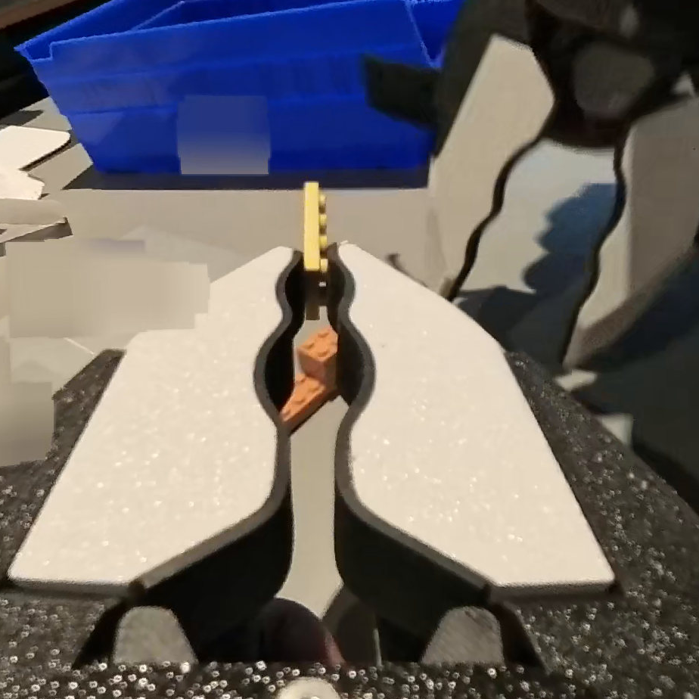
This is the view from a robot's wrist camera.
Between pixel (458, 482) and pixel (389, 214), the one that lies farther from the camera is pixel (389, 214).
From where the picture was taken, pixel (125, 591) is about 2.5in away.
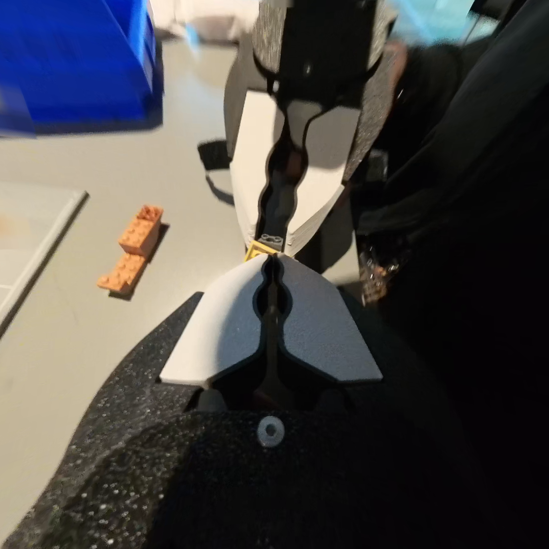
Between pixel (490, 103) and pixel (342, 389), the one that lies farther from the camera is pixel (490, 103).
From where the picture was taken, pixel (292, 385) is about 2.9in away.
